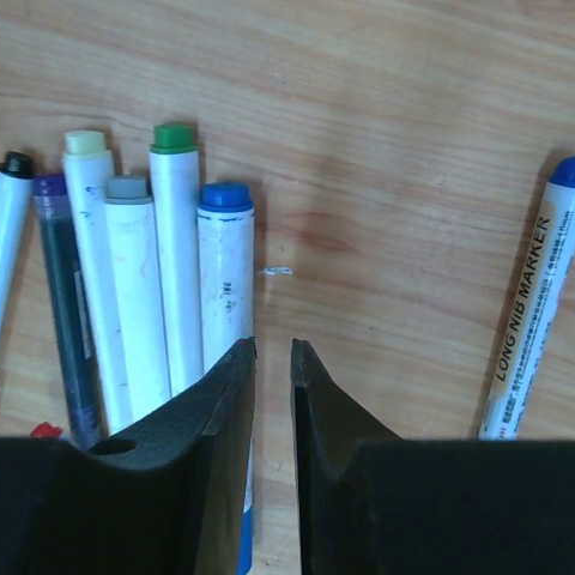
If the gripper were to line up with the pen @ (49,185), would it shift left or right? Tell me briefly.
left
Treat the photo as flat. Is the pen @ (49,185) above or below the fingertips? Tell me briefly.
The pen @ (49,185) appears above the fingertips in the photo.
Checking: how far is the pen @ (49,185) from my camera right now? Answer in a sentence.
Its depth is about 14 cm.
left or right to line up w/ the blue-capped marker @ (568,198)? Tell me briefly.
right
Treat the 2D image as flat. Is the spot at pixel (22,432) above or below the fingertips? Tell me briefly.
The spot at pixel (22,432) appears below the fingertips in the 2D image.
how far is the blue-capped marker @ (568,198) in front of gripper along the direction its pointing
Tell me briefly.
Close to 2 cm.
